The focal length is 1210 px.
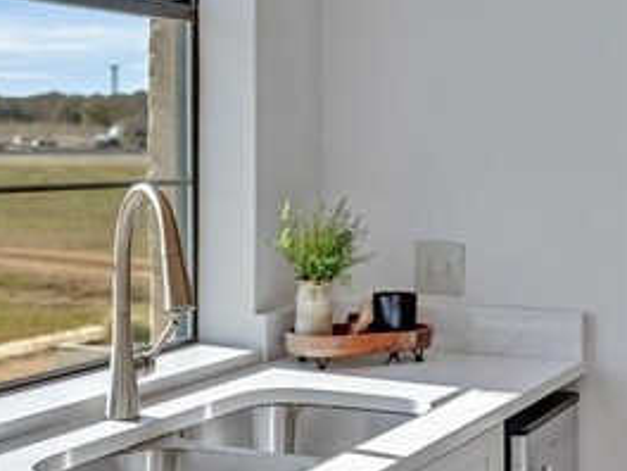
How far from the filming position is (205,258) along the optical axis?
9.19 ft

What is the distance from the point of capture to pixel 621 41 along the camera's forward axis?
8.63 ft

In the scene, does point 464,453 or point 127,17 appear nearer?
point 464,453

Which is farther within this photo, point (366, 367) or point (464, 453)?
point (366, 367)

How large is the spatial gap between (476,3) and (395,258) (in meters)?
0.64

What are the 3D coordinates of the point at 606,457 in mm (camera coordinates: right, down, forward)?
(662, 501, 2722)

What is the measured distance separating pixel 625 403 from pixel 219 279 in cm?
96

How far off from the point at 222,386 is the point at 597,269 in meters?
0.88

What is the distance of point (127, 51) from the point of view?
2.59 metres

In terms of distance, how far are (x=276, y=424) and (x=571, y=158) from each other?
0.90m

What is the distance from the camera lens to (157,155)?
2.73 metres

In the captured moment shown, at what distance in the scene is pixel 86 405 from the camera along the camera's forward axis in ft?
7.30

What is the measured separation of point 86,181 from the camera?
8.09 feet

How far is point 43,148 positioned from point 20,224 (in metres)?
0.15

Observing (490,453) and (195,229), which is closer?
(490,453)

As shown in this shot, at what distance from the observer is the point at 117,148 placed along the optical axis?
257 cm

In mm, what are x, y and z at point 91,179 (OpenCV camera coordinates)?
(-445, -114, 2478)

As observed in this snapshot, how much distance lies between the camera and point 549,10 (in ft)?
8.87

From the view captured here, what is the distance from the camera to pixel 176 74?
9.07 feet

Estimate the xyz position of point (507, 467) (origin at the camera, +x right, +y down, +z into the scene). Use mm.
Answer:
(378, 450, 2365)

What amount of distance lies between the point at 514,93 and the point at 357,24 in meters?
0.44
